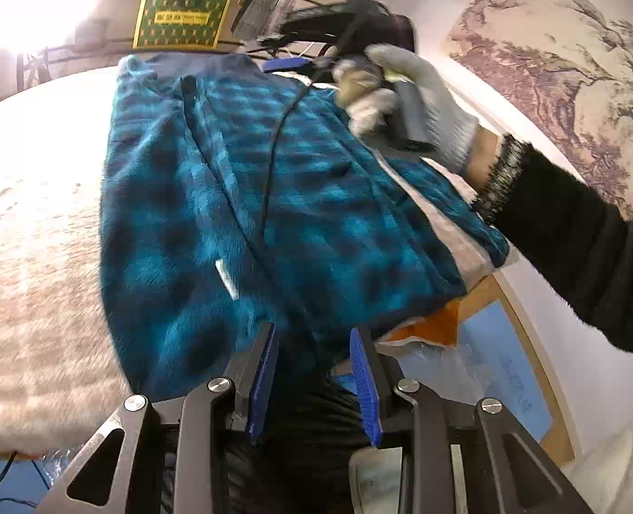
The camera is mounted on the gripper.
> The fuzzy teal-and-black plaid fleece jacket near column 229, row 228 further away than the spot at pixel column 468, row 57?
No
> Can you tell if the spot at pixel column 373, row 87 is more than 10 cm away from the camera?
Yes
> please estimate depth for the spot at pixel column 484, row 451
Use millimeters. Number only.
51
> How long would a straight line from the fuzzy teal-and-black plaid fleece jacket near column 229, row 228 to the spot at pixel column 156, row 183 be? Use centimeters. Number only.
8.8
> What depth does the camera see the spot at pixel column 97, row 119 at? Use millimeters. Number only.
293
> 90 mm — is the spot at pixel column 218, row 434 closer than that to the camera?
Yes
